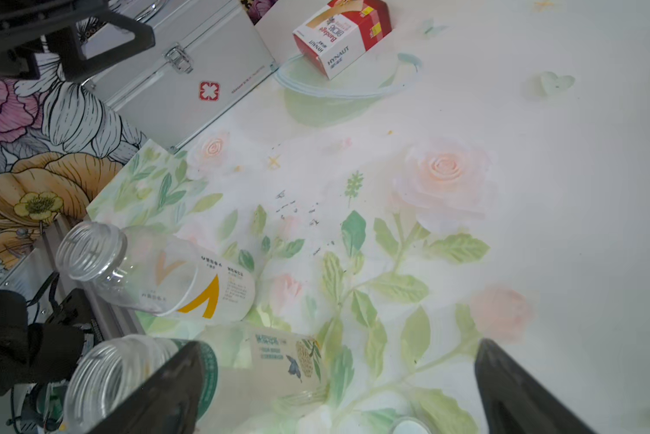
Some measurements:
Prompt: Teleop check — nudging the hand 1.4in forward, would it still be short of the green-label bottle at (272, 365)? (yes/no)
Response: Yes

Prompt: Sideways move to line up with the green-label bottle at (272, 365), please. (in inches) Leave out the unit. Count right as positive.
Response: -1.9

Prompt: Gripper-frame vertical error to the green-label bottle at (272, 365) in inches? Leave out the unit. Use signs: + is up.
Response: -4.3

